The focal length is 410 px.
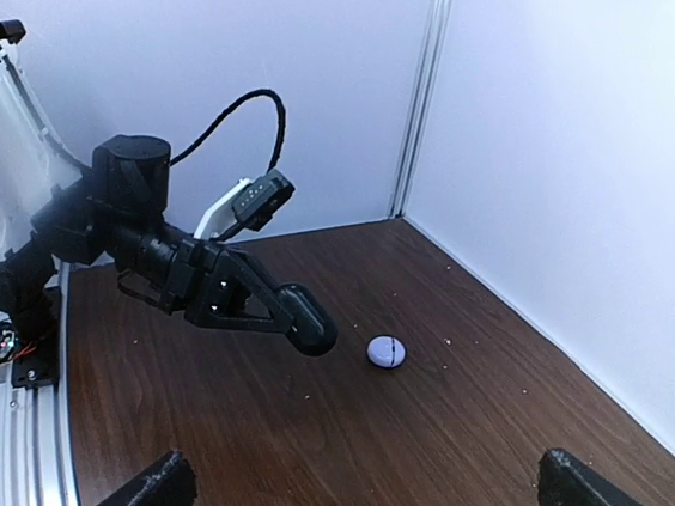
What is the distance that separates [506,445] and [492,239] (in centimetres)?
41.5

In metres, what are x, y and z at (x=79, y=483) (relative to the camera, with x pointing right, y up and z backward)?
(-0.272, -0.235, -0.315)

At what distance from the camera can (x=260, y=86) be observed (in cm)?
67.3

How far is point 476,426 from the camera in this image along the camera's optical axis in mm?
453

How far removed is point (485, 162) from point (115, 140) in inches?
24.91

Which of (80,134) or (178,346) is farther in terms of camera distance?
(80,134)

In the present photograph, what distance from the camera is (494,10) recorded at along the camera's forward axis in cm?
63.2

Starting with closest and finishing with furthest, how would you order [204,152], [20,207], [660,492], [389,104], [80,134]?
[20,207]
[660,492]
[80,134]
[204,152]
[389,104]

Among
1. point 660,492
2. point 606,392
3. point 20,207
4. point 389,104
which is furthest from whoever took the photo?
point 389,104

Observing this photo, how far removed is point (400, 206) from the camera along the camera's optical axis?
3.187 ft

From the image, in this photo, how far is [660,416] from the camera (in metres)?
0.45

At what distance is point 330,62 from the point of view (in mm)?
713

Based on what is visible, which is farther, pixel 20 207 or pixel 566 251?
pixel 566 251

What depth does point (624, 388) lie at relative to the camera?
1.665 feet

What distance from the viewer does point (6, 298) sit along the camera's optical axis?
376 millimetres

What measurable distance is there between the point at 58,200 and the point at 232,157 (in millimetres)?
435

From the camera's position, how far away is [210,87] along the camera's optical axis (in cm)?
63.1

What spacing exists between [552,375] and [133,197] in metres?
0.60

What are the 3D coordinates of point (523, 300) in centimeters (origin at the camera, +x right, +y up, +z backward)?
(33.9, -8.6, -68.4)

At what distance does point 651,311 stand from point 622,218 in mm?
147

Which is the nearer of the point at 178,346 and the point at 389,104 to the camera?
the point at 178,346

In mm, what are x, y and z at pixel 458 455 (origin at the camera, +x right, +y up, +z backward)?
(139, -235, -417)

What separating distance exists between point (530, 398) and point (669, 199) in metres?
0.35
